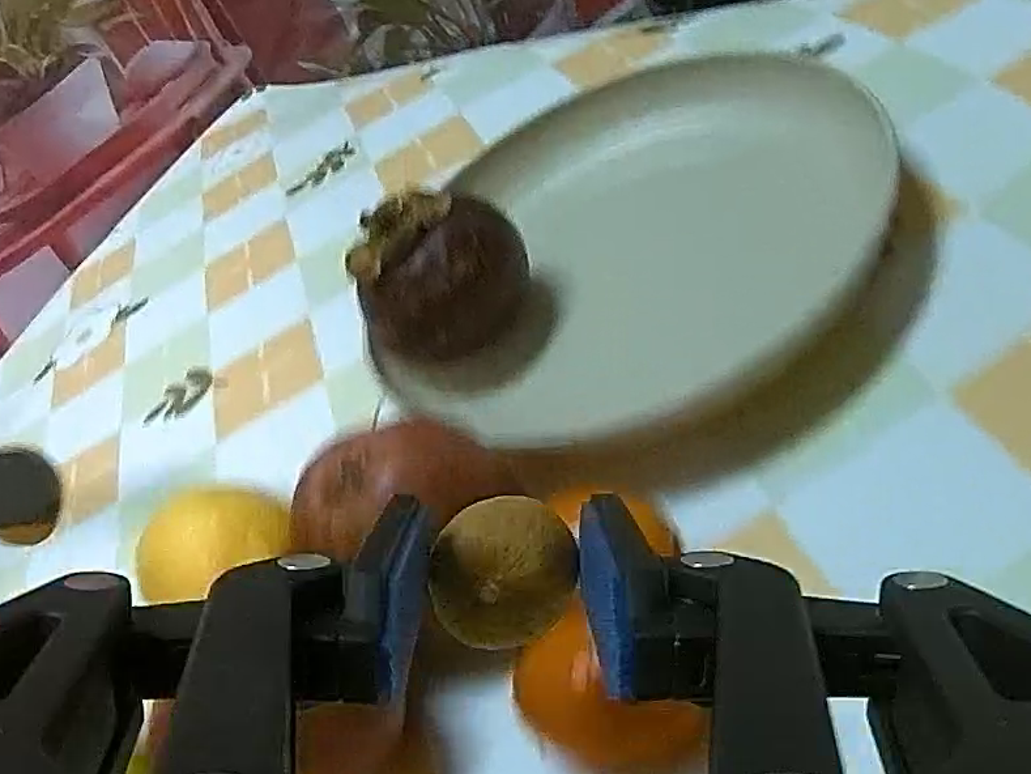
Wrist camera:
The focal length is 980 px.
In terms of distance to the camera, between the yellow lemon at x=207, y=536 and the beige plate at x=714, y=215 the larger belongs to the beige plate.
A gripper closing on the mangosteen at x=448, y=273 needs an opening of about 5.6 centimeters.
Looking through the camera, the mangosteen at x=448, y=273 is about 30.4 centimeters away.
